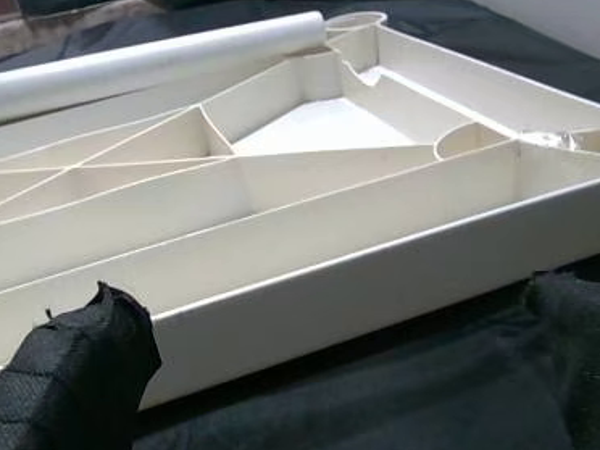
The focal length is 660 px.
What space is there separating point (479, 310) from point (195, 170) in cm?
15.1

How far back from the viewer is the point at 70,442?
0.072m

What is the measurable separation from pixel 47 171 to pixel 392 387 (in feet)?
0.704

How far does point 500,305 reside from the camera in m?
0.218

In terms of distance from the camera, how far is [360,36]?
45.6 centimetres

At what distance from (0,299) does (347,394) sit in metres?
0.126

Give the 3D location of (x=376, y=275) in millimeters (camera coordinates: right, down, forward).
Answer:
(24, 16, 204)

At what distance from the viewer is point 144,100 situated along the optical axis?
41.5 centimetres

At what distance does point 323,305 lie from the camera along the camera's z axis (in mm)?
204

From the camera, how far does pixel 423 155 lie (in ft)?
0.933

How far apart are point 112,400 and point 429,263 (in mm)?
138

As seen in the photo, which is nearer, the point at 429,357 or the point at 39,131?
the point at 429,357

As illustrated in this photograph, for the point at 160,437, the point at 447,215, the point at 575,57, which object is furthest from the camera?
the point at 575,57

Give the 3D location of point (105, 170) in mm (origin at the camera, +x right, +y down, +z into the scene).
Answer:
(-97, -27, 330)

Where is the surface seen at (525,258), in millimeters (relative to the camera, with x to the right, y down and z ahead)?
(75, 11, 219)

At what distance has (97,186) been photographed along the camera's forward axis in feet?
1.065

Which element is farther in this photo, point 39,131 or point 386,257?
point 39,131

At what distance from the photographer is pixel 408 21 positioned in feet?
2.053

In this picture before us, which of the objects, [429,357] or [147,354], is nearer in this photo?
[147,354]

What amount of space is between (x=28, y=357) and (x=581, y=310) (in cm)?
7.2

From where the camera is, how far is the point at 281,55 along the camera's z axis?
444 millimetres

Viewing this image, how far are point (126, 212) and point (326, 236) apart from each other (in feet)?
0.384

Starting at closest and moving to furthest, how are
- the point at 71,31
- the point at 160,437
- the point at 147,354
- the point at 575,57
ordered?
the point at 147,354 < the point at 160,437 < the point at 575,57 < the point at 71,31
